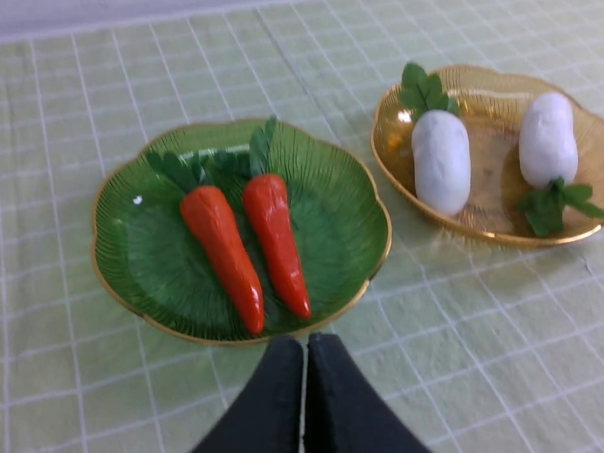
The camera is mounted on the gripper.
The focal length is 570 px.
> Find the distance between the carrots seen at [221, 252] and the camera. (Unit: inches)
About 18.1 inches.
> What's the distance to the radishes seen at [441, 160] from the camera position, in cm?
I'd estimate 52.2 centimeters.
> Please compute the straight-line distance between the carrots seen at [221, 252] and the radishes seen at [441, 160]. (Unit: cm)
About 21.5 centimeters apart.
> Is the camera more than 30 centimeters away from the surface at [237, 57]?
Yes
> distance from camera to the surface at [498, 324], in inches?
18.6 inches from the camera.
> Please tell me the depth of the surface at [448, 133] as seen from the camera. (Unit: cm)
54.3 centimeters.
